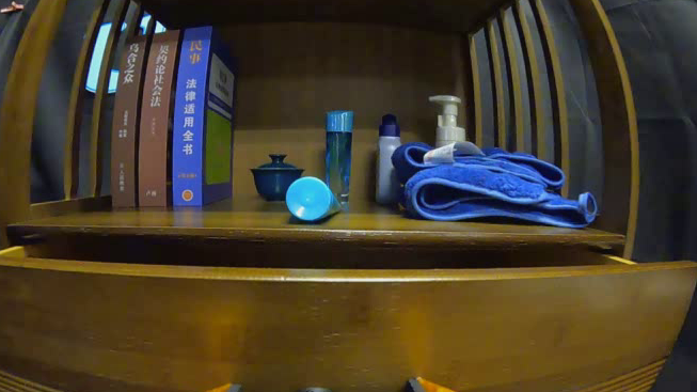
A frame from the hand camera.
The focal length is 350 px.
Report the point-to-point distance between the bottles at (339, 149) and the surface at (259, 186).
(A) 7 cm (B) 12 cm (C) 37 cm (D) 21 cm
B
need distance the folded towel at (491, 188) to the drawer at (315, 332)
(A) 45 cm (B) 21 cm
B
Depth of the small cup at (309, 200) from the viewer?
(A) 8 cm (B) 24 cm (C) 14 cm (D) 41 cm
B
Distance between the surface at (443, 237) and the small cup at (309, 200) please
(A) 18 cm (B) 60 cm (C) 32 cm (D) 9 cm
D
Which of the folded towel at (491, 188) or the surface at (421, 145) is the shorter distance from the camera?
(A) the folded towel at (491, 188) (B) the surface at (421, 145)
A
